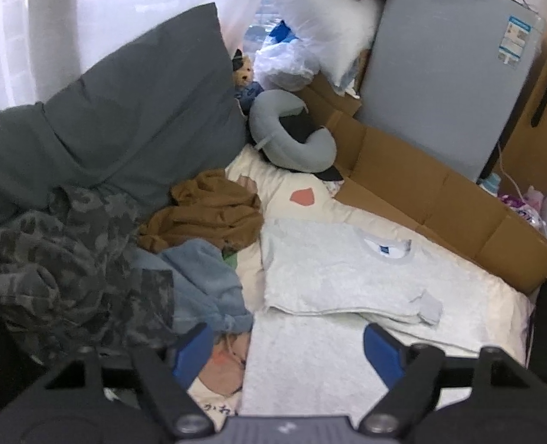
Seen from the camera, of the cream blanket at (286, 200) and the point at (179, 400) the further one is the cream blanket at (286, 200).
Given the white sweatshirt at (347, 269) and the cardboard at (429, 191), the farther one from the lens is the cardboard.
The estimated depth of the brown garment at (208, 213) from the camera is 27.8 inches.
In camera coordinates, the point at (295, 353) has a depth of 22.5 inches.
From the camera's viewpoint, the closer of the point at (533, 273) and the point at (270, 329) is the point at (270, 329).
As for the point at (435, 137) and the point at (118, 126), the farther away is the point at (435, 137).
